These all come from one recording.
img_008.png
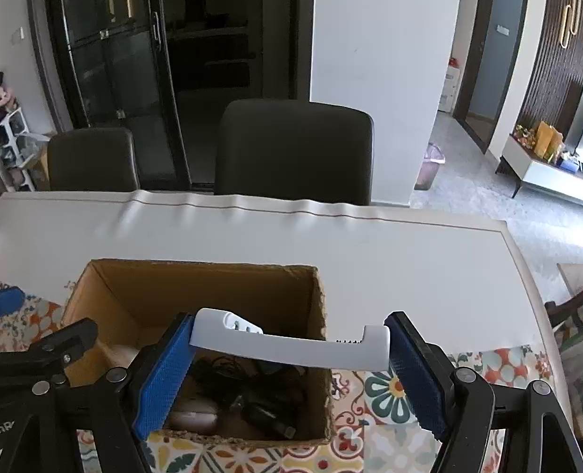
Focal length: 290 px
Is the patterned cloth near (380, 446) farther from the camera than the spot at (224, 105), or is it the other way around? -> The spot at (224, 105).
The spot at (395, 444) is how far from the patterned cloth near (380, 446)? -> 0.019 m.
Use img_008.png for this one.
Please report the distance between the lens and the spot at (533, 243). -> 1.510 m.
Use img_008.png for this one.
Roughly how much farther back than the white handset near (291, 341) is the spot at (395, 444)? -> 0.166 m.
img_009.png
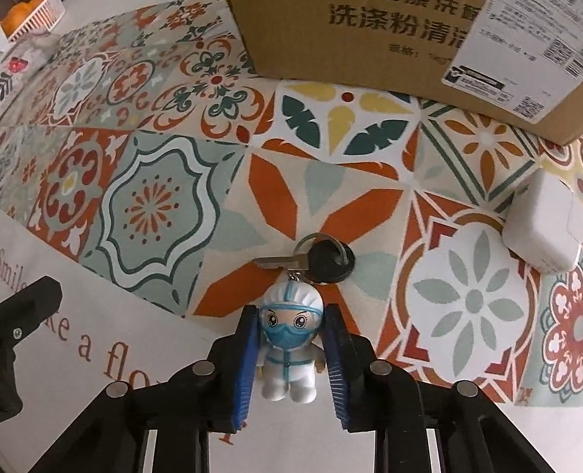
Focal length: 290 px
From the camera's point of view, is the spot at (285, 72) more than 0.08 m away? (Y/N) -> Y.
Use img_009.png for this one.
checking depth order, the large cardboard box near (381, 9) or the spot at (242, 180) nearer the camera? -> The large cardboard box near (381, 9).
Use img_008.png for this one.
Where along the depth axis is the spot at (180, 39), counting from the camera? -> 2.516 m.
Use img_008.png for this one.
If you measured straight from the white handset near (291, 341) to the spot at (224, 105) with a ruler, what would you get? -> 3.003 m.
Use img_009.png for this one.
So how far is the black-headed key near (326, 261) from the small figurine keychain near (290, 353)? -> 0.044 m.
